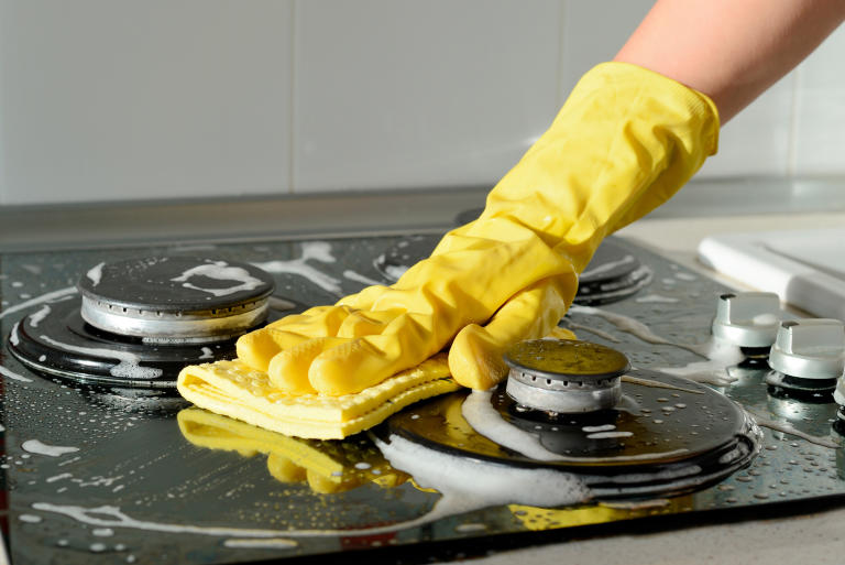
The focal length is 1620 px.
Okay, and how long is the burner crown at pixel (564, 376)? Round it.
=> 5 cm
Okay, and how long is the burner ring at pixel (175, 299)? Round it.
=> 10 cm
distance from camera to the burner crown at pixel (564, 376)? Round it.
=> 71 cm
Taking depth into account, what's the distance between the burner crown at pixel (564, 376) and the yellow cleaning cloth at pixel (309, 409)? Round it.
=> 11 cm
